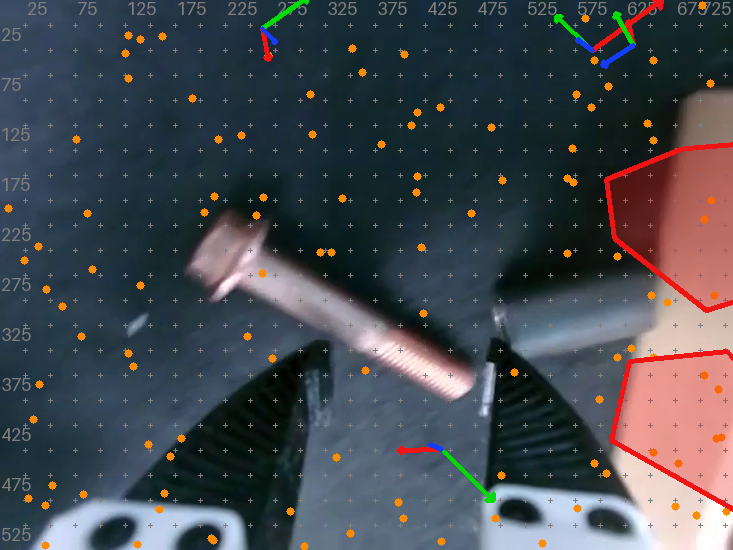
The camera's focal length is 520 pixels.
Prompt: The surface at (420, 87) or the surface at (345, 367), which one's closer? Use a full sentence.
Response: For the surface at (345, 367) versus the surface at (420, 87), closer to the camera is the surface at (420, 87).

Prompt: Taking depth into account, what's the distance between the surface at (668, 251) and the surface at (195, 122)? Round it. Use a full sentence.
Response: A string stretched from the surface at (668, 251) to the surface at (195, 122) would measure 13 cm.

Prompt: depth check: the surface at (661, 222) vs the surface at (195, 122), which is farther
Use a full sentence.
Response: When the surface at (661, 222) and the surface at (195, 122) are compared by camera distance, the farther is the surface at (661, 222).

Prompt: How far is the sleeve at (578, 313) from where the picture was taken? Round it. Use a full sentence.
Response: From where the picture was taken, the sleeve at (578, 313) is about 14 cm away.

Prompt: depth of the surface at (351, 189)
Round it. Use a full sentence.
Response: The surface at (351, 189) is at a depth of 13 cm.

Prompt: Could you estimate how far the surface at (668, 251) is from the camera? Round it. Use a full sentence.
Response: Relative to the camera, the surface at (668, 251) sits at a depth of 14 cm.

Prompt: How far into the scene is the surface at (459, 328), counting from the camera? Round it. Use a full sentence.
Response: The surface at (459, 328) is at a depth of 15 cm.

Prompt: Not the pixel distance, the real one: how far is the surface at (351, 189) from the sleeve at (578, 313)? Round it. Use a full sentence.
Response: The surface at (351, 189) and the sleeve at (578, 313) are 7 cm apart.

